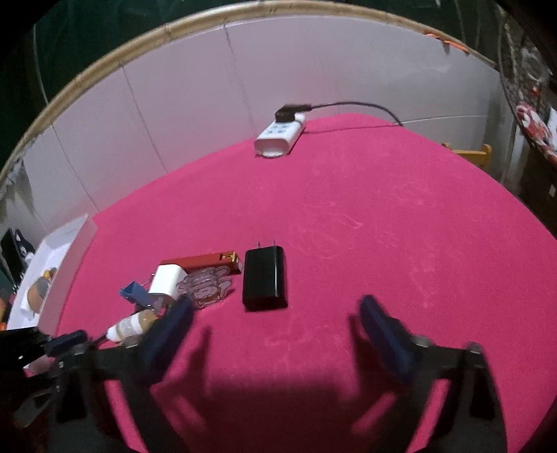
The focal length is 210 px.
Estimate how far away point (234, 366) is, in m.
0.122
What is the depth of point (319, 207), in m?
0.208
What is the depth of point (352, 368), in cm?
10.5
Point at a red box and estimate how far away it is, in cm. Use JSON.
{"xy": [205, 261], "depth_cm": 16.8}
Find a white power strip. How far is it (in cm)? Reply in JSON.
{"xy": [280, 135], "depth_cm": 29.2}
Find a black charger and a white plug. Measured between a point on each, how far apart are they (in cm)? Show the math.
Black charger: at (265, 277), depth ≈ 14.2 cm
White plug: at (167, 281), depth ≈ 15.1 cm
Gap in the image plane ≈ 7.9 cm
Depth gap = 15.1 - 14.2 = 0.9 cm
Straight-line distance = √(gap in the image plane² + depth gap²) = √(7.9² + 0.9²) = 8.0 cm
